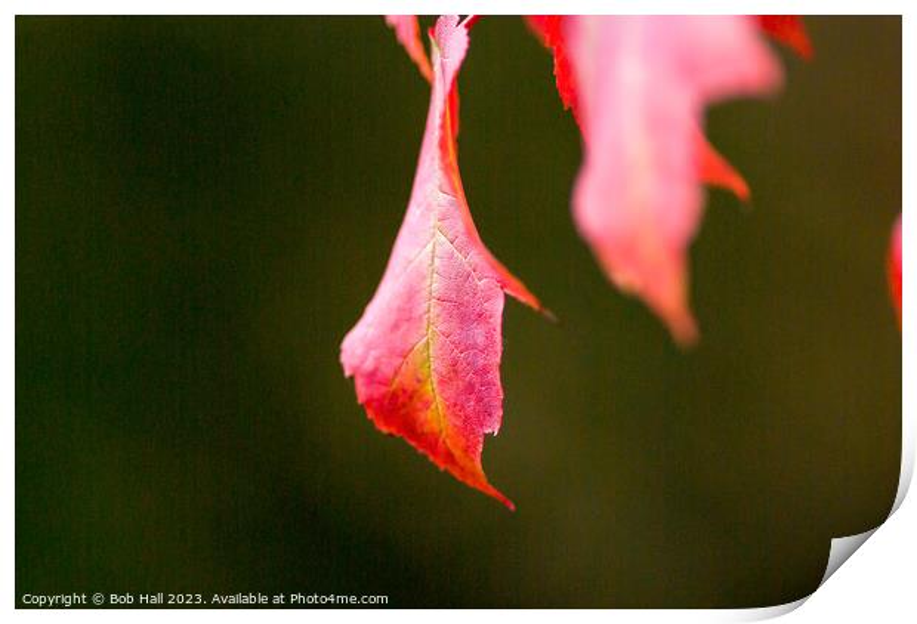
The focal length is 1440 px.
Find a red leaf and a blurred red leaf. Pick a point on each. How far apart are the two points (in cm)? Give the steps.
Red leaf: at (438, 305), depth ≈ 22.8 cm
Blurred red leaf: at (655, 141), depth ≈ 19.8 cm
Gap in the image plane ≈ 3.8 cm
Depth gap = 22.8 - 19.8 = 3.0 cm
Straight-line distance = √(gap in the image plane² + depth gap²) = √(3.8² + 3.0²) = 4.8 cm
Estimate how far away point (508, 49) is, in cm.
26.1
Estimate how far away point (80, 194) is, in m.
0.26
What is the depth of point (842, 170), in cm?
25.8
